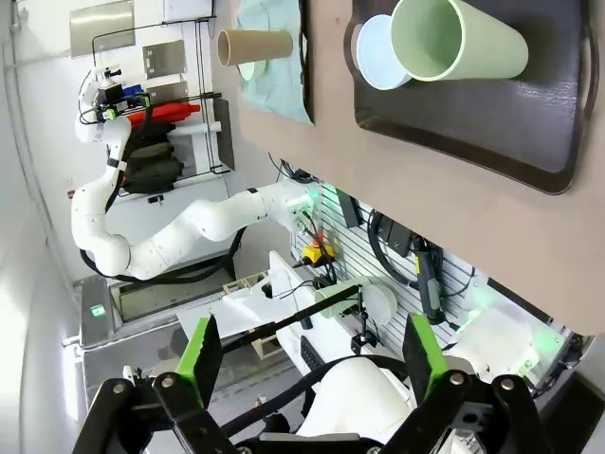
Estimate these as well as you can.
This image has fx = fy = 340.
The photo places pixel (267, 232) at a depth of 3.65 metres.
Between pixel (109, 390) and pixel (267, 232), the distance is 3.57 metres.
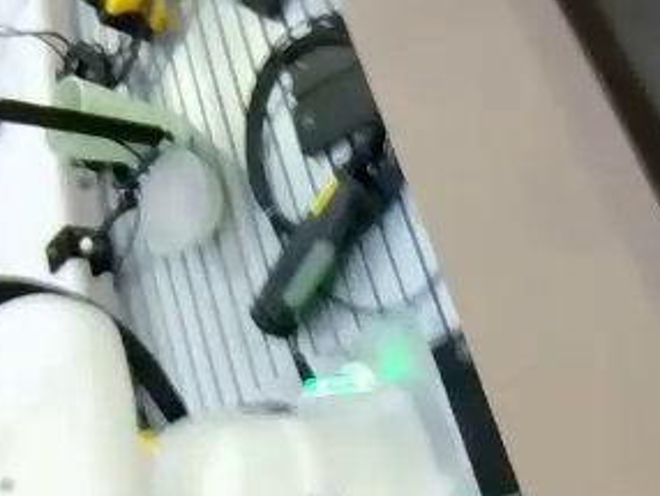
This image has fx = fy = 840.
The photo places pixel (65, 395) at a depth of 0.47 metres.
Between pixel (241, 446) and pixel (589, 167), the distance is 0.30 metres.
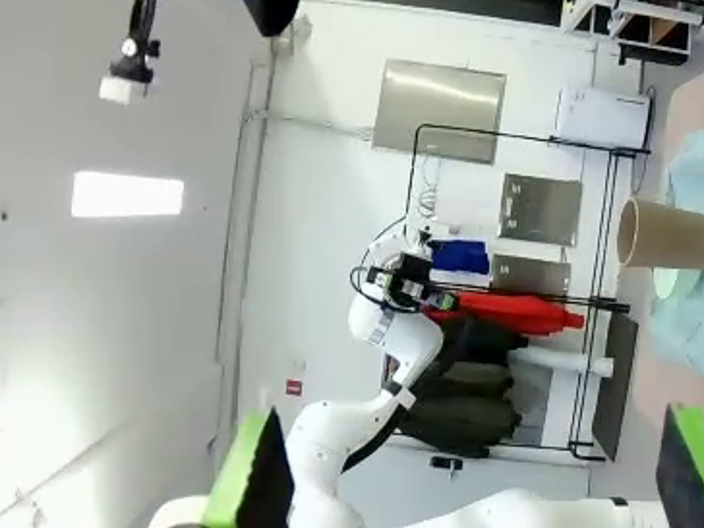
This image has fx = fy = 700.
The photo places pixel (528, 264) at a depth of 4.26 metres.
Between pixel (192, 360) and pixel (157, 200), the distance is 1.01 metres.
